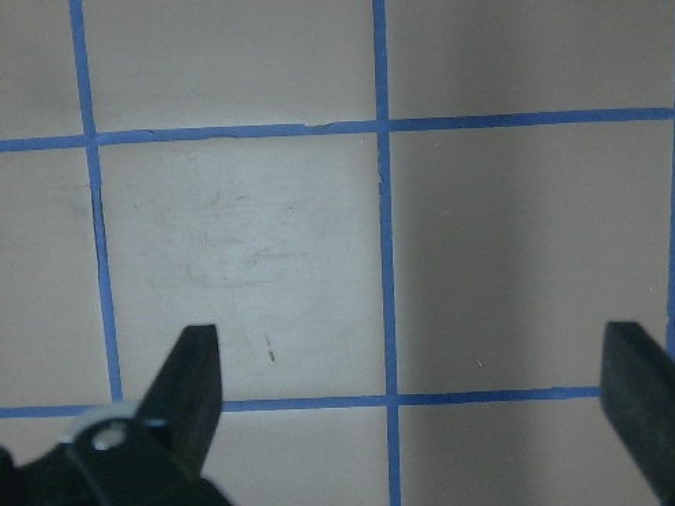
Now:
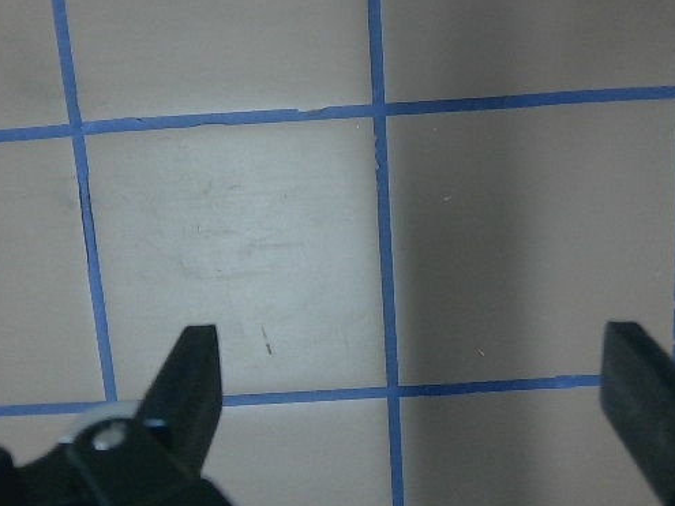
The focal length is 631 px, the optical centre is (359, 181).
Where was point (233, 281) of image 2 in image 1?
[239, 289]
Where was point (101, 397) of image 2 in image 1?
[107, 400]
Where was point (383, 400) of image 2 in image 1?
[383, 408]
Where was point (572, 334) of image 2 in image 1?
[567, 347]
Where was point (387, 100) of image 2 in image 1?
[391, 116]
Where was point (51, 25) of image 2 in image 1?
[69, 39]
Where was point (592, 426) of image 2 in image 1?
[587, 437]
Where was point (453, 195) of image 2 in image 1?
[453, 209]
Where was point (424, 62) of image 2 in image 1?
[427, 80]
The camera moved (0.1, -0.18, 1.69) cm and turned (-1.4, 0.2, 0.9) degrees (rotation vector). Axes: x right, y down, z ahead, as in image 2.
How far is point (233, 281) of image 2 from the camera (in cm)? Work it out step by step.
Same point in image 1: (239, 289)
Lens distortion: small
Corrected for the turn = (239, 289) rotated by (1.4, -0.2, -0.9) degrees = (239, 275)
Disparity in x = 239 - 233 = 6 px, too small to triangulate
Depth by eye: about 50.9 cm
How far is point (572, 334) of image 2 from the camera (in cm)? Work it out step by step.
Same point in image 1: (567, 347)
Lens distortion: small
Corrected for the turn = (567, 347) rotated by (1.4, -0.2, -0.9) degrees = (566, 327)
Disparity in y = 327 - 334 = -7 px, too small to triangulate
Depth by eye: about 51.3 cm
